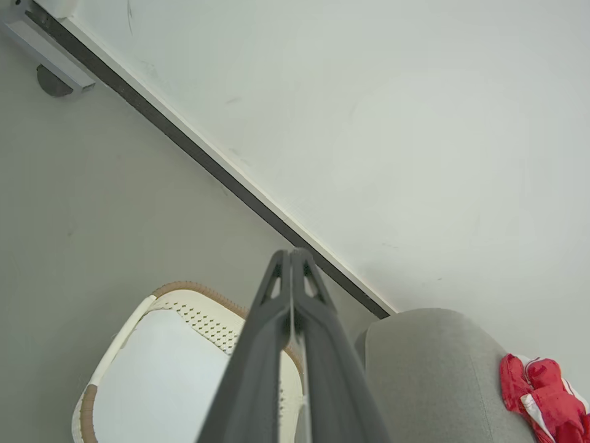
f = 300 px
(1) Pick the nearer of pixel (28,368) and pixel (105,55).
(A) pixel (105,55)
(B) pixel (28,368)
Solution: (B)
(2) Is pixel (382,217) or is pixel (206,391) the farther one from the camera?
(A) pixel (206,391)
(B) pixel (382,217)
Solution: (B)
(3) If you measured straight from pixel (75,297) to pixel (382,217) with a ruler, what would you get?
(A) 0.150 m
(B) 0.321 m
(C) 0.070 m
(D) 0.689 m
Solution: (D)
